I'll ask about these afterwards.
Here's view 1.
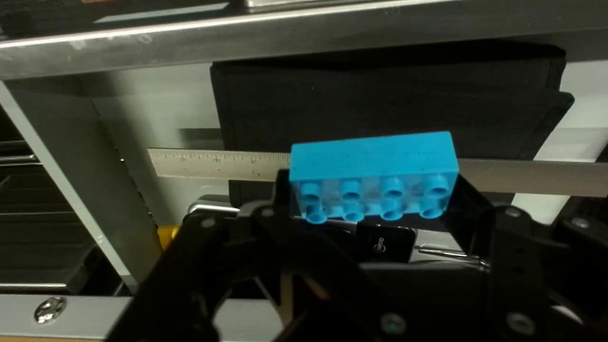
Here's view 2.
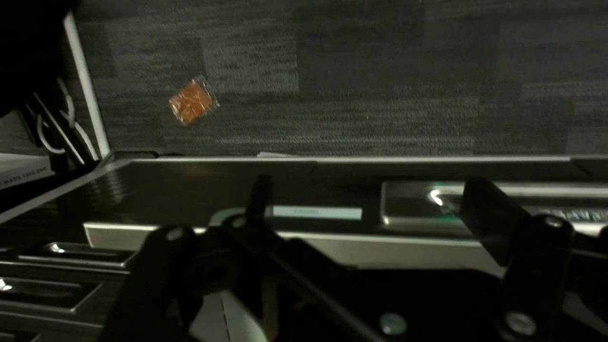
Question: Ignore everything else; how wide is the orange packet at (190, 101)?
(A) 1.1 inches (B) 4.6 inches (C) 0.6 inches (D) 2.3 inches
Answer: (B)

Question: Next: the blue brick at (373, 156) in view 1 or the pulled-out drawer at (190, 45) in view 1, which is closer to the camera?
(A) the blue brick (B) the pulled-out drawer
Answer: (A)

